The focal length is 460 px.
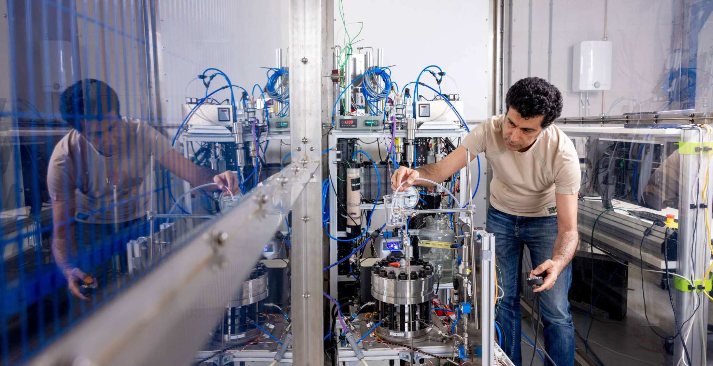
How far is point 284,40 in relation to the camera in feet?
4.53

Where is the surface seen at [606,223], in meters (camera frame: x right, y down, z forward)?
(1.40, 0.23, 2.57)

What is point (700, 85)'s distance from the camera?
2.01 meters

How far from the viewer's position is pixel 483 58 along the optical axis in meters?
3.78

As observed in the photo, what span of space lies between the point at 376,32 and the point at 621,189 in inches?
84.6

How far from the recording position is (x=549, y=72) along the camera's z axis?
3.29m

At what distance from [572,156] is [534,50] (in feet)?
5.73

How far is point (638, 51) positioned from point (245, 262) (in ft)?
8.67

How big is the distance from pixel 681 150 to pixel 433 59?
2.15m

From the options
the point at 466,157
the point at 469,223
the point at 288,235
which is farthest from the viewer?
the point at 466,157

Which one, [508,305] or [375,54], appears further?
[375,54]

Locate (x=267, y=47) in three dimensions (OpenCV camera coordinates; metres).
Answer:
(-0.21, -0.31, 1.06)

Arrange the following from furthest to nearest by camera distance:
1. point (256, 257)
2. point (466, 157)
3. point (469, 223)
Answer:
point (466, 157) → point (469, 223) → point (256, 257)

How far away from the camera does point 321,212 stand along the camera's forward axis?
1782 millimetres

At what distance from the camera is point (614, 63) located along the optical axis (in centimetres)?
270

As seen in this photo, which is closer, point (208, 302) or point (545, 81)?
point (208, 302)

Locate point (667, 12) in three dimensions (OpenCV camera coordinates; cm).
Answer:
(154, -84, 227)

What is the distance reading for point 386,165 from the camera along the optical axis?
3105 mm

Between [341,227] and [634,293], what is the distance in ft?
5.93

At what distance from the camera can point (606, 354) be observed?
264 cm

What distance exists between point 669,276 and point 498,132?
38.3 inches

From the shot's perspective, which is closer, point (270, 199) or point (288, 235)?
point (270, 199)

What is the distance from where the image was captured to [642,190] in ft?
7.55
